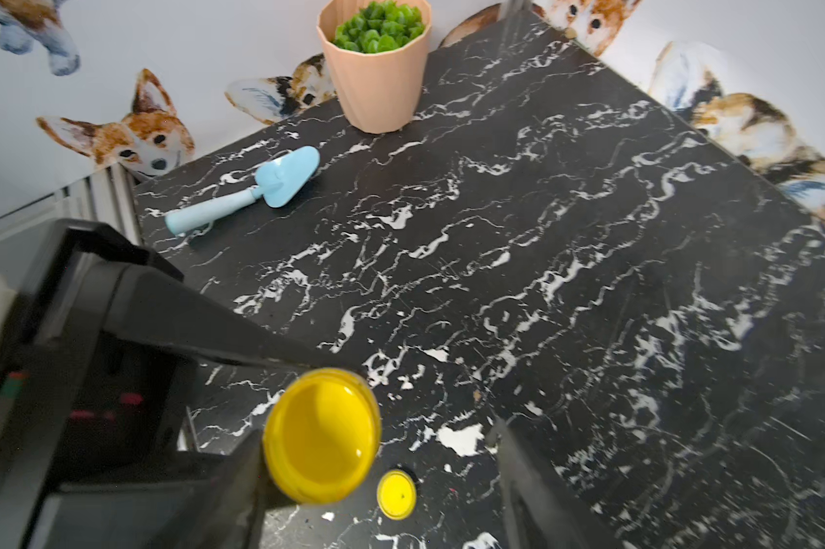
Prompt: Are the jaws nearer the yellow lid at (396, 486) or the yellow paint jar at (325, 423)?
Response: the yellow paint jar

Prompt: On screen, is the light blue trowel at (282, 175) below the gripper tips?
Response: no

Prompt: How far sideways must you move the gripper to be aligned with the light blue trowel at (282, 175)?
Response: left 13.6 cm

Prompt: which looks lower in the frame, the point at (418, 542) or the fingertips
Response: the point at (418, 542)

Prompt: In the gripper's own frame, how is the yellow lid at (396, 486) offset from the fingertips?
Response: right 0.9 cm, then down 20.5 cm, then forward 11.1 cm

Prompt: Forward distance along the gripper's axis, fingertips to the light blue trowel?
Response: 36.3 cm

